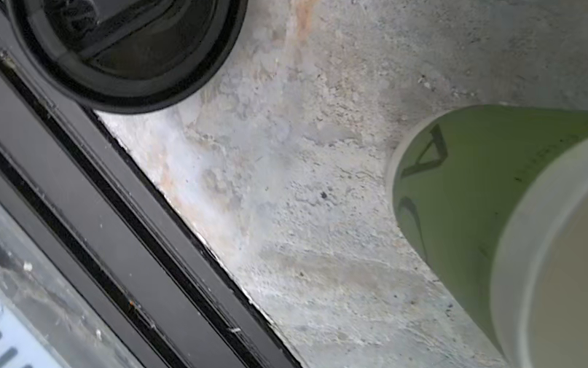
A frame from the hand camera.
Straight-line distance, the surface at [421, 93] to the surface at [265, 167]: 73mm.
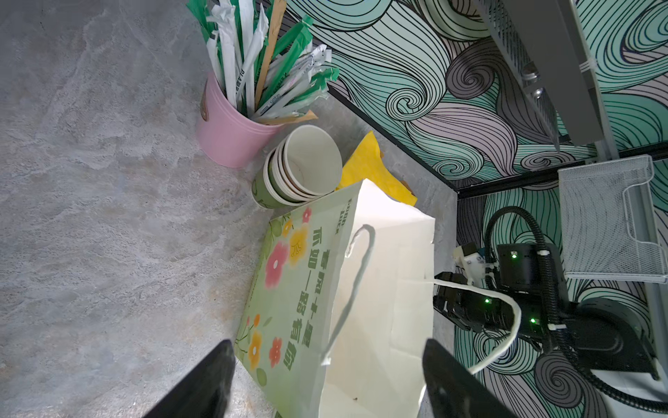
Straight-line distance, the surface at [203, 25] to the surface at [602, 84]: 710mm.
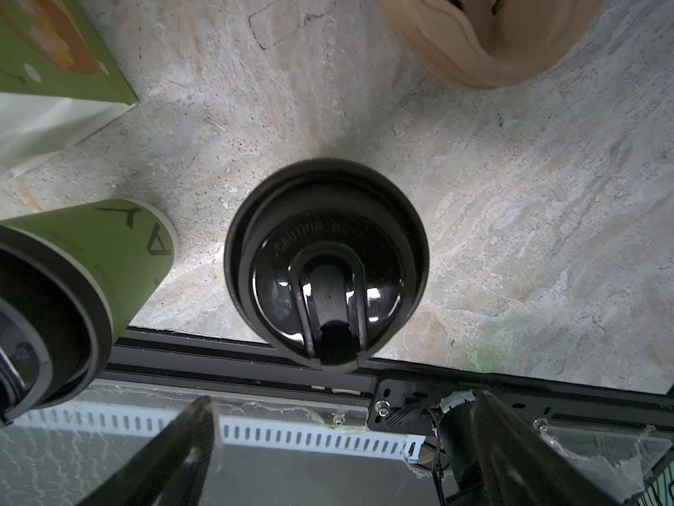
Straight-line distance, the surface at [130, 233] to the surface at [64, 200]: 93mm.
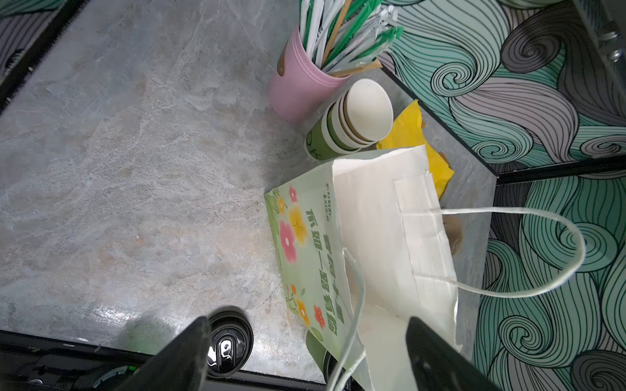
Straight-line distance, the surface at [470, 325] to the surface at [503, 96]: 617mm.
